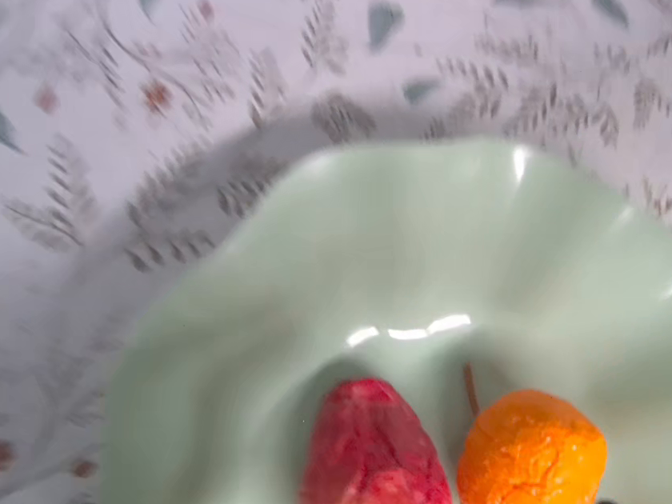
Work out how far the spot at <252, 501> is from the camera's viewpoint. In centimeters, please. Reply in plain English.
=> It's about 19.7 cm away.
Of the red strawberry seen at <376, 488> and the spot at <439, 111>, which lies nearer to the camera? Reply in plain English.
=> The red strawberry seen at <376, 488> is in front.
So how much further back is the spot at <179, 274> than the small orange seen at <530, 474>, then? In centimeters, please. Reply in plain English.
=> Estimated 5.4 cm.
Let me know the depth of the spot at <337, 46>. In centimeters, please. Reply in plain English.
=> Looks like 26.6 cm.
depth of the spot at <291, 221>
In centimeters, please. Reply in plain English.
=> Looks like 17.7 cm.
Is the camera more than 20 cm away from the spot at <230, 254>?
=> No
